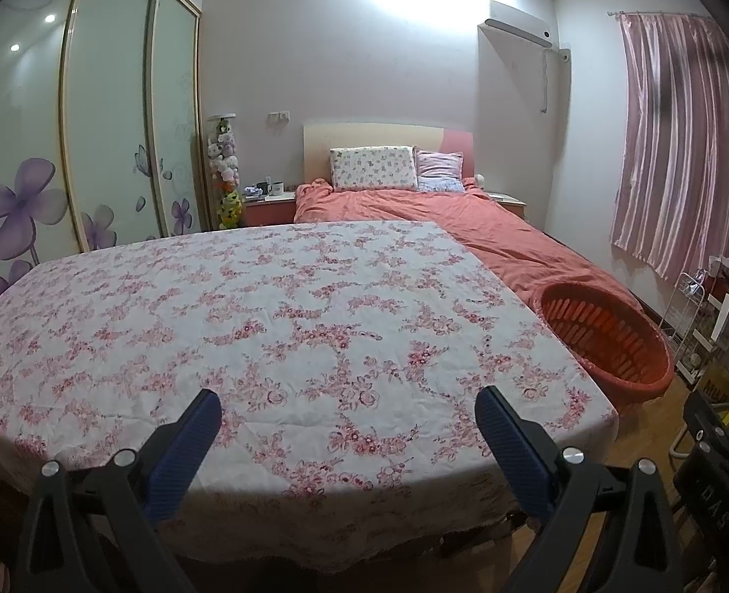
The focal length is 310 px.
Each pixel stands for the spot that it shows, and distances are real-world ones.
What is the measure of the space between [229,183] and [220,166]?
15.1 cm

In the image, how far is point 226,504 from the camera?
15.5cm

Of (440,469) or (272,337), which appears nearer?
(440,469)

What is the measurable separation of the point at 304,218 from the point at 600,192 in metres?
2.61

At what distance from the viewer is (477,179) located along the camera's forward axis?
249.0 cm

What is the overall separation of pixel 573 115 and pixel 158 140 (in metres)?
3.55

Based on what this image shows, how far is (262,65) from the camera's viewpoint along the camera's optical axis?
1860 mm

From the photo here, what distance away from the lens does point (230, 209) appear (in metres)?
2.20

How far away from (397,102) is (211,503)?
8.923 feet

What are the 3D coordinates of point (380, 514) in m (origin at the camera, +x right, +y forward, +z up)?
(0.013, 0.177, -0.151)

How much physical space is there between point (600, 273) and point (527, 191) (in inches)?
77.71

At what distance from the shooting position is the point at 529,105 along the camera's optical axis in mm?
2315

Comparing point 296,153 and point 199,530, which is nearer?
point 199,530

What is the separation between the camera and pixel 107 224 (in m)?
1.02

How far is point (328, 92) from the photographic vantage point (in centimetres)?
208.5

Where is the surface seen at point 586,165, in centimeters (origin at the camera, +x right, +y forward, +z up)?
(214.8, 221.9, 127.7)

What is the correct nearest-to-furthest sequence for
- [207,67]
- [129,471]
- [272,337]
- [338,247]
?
[129,471] → [272,337] → [338,247] → [207,67]

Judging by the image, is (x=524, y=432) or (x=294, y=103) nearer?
(x=524, y=432)

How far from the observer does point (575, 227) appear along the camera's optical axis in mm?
2527

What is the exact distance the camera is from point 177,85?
147.8cm

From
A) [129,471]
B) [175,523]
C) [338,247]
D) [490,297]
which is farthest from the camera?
[338,247]

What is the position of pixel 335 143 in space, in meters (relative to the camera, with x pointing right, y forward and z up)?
(-0.216, 2.221, 1.201)

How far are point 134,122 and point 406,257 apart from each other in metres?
1.69
